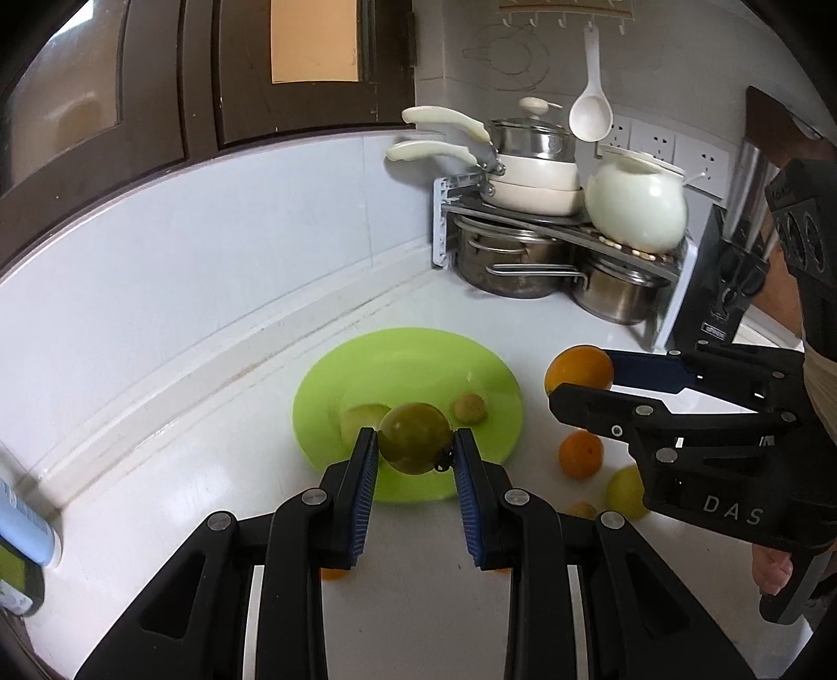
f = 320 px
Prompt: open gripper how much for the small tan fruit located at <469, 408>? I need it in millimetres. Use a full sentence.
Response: For the small tan fruit located at <469, 408>, the width is 30 millimetres.

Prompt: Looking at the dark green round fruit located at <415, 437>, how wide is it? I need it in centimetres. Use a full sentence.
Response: The dark green round fruit located at <415, 437> has a width of 3 centimetres.

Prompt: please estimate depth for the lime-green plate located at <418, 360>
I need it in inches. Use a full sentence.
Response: From where the picture was taken, the lime-green plate located at <418, 360> is about 14 inches away.

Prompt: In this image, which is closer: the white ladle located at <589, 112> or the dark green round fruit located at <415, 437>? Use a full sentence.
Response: Between the white ladle located at <589, 112> and the dark green round fruit located at <415, 437>, the lens is nearest to the dark green round fruit.

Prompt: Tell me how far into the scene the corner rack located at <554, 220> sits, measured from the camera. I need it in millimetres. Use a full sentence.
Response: Measured from the camera, the corner rack located at <554, 220> is 394 millimetres away.

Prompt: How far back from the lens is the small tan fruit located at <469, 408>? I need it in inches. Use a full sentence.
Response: The estimated depth of the small tan fruit located at <469, 408> from the camera is 11 inches.

